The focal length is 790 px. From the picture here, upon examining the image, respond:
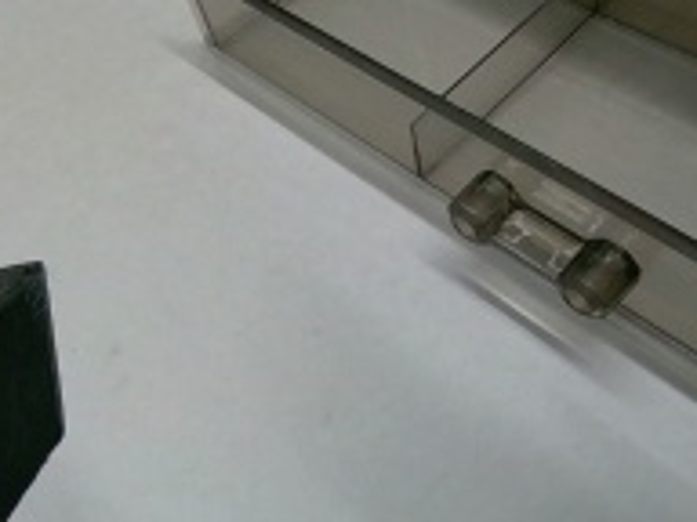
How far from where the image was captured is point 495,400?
142 millimetres

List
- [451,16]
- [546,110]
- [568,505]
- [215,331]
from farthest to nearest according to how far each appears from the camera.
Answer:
1. [451,16]
2. [546,110]
3. [215,331]
4. [568,505]

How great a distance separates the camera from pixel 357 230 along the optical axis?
168 mm

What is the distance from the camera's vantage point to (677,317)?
135 millimetres

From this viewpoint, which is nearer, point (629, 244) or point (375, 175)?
point (629, 244)

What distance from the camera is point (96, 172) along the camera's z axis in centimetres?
18.8

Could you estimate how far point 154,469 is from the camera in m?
0.144

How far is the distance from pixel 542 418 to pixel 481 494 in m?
0.017

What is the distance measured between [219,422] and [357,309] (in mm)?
34

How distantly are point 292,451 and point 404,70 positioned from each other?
9.9 cm

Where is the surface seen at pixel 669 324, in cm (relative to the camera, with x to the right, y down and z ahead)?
(5.7, 1.1, 13.8)

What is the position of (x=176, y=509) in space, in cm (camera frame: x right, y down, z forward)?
(-3.0, 4.3, 13.9)

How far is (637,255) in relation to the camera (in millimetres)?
130

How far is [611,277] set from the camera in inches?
5.19

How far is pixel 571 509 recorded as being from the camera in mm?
129

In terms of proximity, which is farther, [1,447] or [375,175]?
[375,175]

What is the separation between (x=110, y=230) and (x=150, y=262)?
0.048 ft

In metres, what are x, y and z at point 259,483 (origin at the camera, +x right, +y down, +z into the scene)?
(-0.015, 0.039, 0.140)

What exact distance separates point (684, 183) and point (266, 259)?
3.49 inches

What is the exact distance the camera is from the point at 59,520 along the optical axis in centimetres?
14.1

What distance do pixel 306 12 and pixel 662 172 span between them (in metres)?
0.103

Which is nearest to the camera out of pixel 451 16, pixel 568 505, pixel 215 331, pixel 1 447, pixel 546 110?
pixel 1 447

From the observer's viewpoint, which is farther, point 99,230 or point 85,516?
point 99,230
